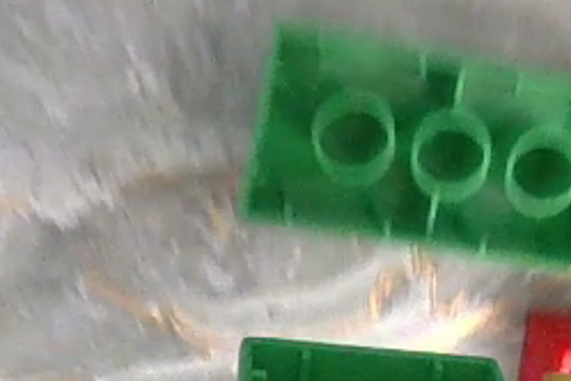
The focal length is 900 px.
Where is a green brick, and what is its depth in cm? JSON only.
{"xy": [395, 143], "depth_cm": 14.4}
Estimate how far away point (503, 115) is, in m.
0.15
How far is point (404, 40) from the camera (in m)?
0.16
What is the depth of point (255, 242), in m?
0.17
